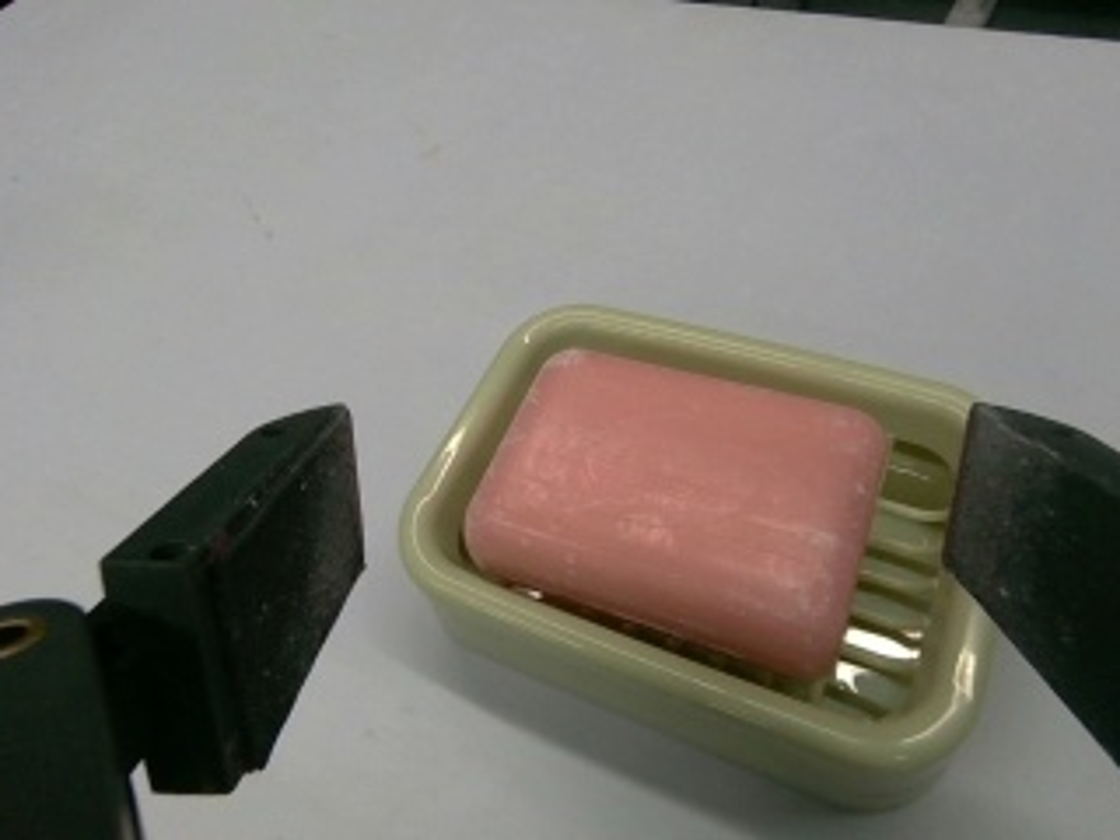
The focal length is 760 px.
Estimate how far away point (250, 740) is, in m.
0.07
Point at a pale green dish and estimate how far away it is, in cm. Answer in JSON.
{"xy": [852, 736], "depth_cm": 13.0}
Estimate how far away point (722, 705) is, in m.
0.14
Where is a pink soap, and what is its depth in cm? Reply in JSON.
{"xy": [670, 505], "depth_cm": 14.7}
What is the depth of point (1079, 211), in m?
0.23
